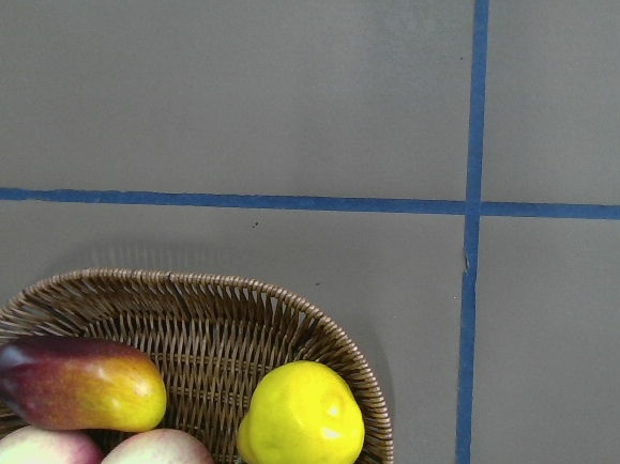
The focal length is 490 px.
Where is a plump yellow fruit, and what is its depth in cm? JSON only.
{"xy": [301, 432], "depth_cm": 28.7}
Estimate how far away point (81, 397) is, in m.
0.322
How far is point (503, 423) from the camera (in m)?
0.350
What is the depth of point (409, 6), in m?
0.363
